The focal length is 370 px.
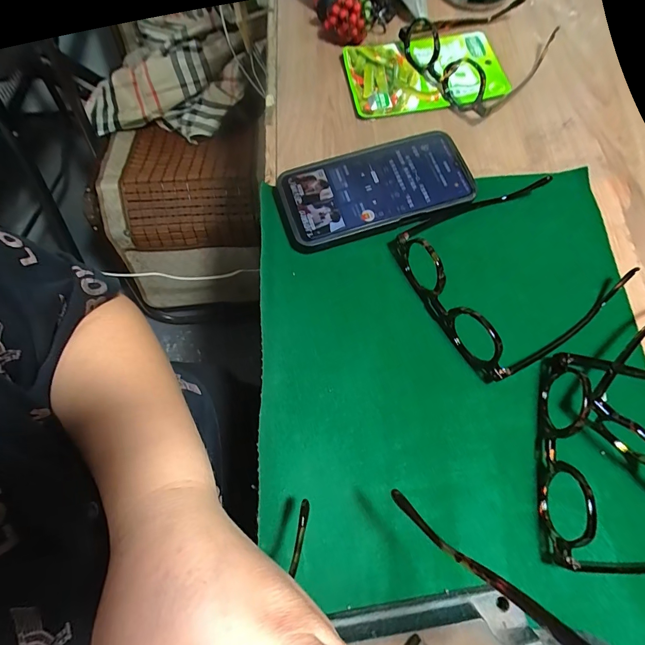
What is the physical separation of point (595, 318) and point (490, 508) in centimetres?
17.0

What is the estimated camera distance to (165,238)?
85.0cm

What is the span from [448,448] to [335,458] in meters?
0.081

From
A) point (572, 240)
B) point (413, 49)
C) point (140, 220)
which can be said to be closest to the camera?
point (572, 240)

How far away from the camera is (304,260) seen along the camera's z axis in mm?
316

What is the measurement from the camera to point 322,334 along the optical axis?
0.980 feet

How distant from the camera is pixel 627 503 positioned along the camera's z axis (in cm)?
24.9

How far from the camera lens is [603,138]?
0.361 m

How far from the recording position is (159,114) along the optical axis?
2.815 feet

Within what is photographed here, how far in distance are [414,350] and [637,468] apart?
0.557ft

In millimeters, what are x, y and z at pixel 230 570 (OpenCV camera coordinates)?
(-32, 86, 127)

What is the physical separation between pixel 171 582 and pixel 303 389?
16.5cm

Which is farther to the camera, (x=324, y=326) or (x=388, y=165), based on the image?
(x=388, y=165)

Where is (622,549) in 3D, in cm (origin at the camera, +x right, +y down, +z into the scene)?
(19.4, 14.7, 23.8)

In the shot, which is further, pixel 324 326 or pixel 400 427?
pixel 324 326

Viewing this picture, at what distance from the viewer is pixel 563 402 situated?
0.273m

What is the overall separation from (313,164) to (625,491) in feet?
1.124

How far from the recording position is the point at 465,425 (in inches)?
10.58

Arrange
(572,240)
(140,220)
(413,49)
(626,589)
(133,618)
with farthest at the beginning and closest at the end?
(140,220) > (413,49) > (572,240) > (626,589) > (133,618)

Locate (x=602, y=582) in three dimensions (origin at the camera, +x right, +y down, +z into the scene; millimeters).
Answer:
(178, 166, 234)

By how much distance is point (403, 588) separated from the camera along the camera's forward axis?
0.769 ft

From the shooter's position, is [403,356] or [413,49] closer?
[403,356]

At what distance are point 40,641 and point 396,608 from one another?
0.185 meters
